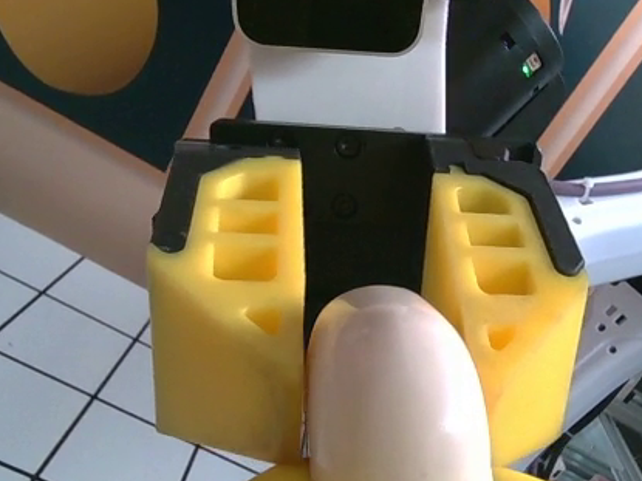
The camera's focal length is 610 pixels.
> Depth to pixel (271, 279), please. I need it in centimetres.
About 10.5 centimetres.
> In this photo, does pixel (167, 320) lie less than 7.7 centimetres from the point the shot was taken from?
Nope.
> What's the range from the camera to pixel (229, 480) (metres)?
About 0.545 metres.
